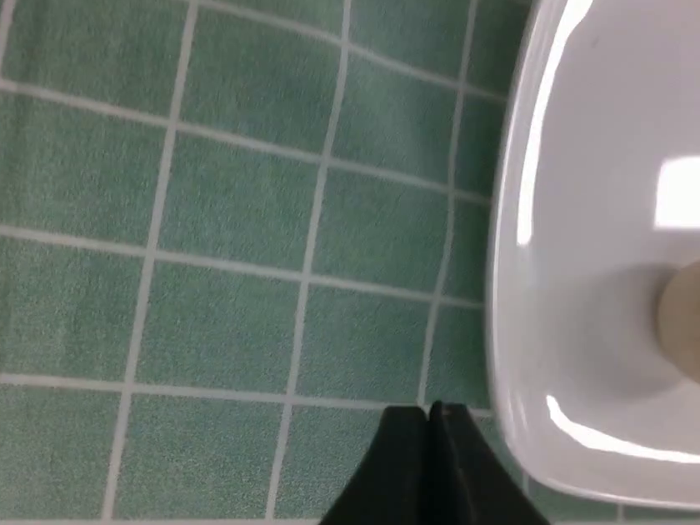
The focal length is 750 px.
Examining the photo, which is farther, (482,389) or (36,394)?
(482,389)

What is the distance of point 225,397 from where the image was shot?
9.08 inches

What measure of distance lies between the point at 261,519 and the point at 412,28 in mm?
170

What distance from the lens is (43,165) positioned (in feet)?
0.698

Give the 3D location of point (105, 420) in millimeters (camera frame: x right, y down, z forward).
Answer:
(-69, 45, 217)

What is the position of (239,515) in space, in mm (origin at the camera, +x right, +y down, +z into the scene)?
(-33, 77, 232)

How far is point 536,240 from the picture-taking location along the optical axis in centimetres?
26.6

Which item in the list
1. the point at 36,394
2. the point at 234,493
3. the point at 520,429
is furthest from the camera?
the point at 520,429

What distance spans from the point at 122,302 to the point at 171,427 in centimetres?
3.9

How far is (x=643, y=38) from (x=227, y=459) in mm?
219

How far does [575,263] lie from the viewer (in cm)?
27.3

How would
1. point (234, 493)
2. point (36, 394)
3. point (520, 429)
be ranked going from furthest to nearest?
point (520, 429) > point (234, 493) > point (36, 394)

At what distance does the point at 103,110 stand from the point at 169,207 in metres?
0.032

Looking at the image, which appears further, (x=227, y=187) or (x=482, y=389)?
(x=482, y=389)

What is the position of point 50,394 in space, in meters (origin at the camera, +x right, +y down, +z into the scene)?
(-0.082, 0.036, 0.212)

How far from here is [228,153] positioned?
0.233 metres

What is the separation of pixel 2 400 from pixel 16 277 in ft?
0.108

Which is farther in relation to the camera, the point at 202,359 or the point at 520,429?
the point at 520,429

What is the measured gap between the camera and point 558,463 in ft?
0.859

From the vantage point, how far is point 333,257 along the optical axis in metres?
0.246

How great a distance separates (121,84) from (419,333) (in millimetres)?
123

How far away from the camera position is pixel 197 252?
228 mm

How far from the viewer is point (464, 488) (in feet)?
0.286
